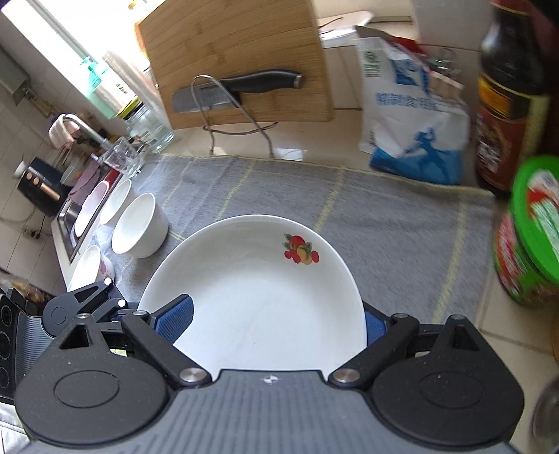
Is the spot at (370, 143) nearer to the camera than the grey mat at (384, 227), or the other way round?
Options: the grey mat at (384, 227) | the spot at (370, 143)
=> the grey mat at (384, 227)
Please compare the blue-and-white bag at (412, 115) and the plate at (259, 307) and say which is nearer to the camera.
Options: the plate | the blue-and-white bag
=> the plate
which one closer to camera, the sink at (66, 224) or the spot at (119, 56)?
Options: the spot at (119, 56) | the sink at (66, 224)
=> the spot at (119, 56)
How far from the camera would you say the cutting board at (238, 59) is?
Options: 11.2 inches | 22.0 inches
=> 11.2 inches
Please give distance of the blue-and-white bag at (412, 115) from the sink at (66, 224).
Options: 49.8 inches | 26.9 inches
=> 49.8 inches
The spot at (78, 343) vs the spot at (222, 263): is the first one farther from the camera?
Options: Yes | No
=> No
